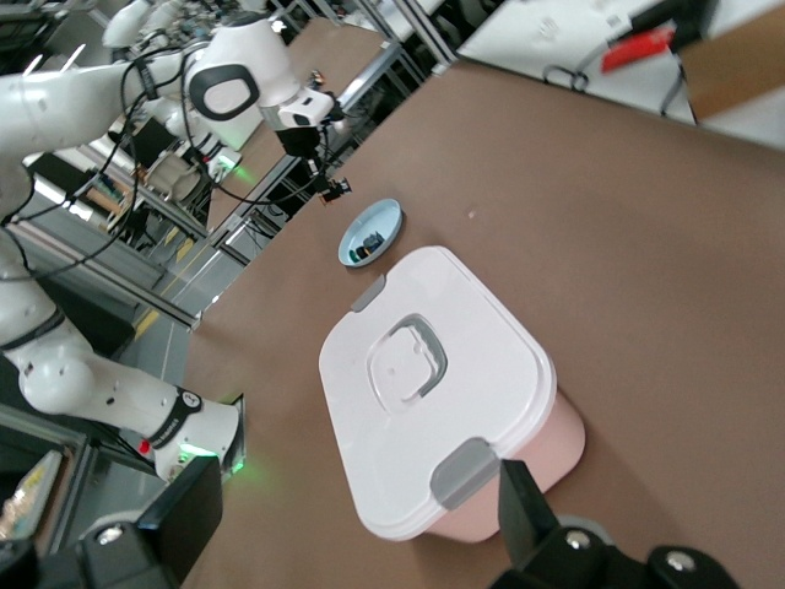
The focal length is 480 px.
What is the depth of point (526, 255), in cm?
72.1
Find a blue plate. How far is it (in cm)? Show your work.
Position in the image: (383, 217)
Opposite edges: (342, 262), (399, 205)
Span in pixels = sqrt((399 - 342)^2 + (262 - 205)^2) = 81 px
Physical span ≈ 18.3 cm
Depth = focal length * physical span / span in pixels = 480 * 18.3 / 81 = 108.4 cm
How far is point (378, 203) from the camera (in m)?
1.114
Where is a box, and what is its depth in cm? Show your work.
Position in the image: (439, 385)
Opposite edges: (347, 479), (526, 331)
Span in pixels = sqrt((526 - 347)^2 + (479 - 331)^2) = 232 px
Physical span ≈ 23.5 cm
Depth = focal length * physical span / span in pixels = 480 * 23.5 / 232 = 48.6 cm
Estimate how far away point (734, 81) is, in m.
0.599
